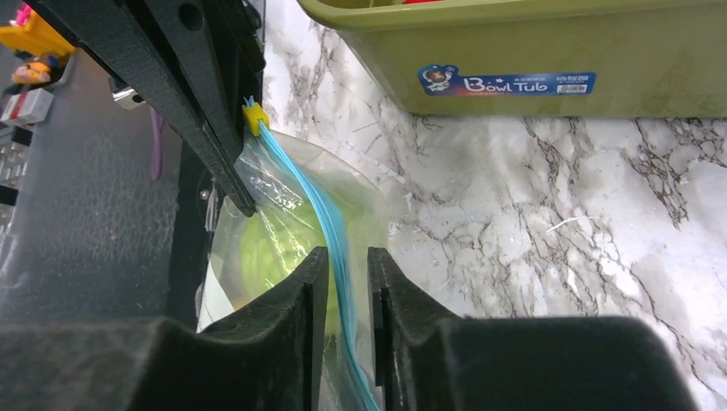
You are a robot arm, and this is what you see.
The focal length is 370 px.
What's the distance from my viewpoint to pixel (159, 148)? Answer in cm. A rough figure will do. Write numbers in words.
fifty-two centimetres
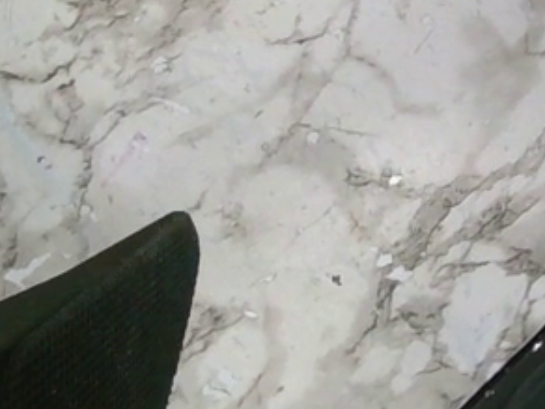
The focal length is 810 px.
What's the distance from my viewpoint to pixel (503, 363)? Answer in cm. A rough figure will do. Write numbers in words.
forty centimetres
